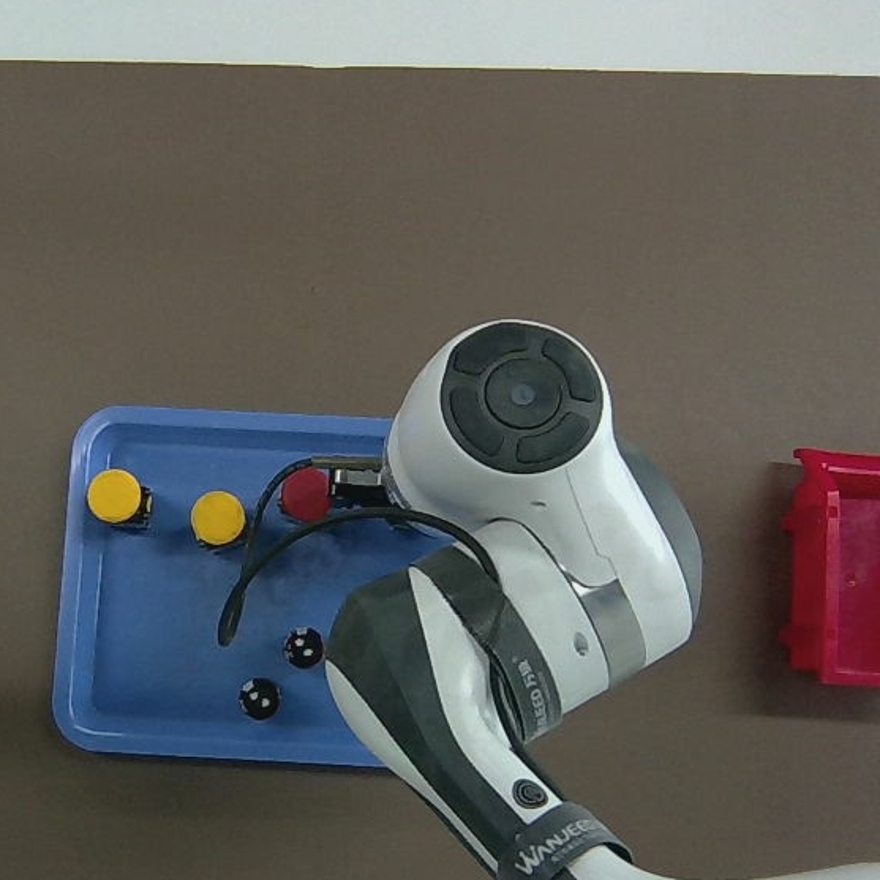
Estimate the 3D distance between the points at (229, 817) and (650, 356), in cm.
49.7
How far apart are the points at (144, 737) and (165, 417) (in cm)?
24.5
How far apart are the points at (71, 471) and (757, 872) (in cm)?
60.8
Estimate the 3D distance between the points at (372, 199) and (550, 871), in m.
0.62
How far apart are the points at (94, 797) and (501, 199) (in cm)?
57.8
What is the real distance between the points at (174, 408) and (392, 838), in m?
0.37
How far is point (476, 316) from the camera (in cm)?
87.7
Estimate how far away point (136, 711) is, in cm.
84.0
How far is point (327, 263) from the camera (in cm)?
88.6
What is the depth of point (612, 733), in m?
0.84
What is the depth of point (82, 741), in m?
0.82
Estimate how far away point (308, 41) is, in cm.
90.9
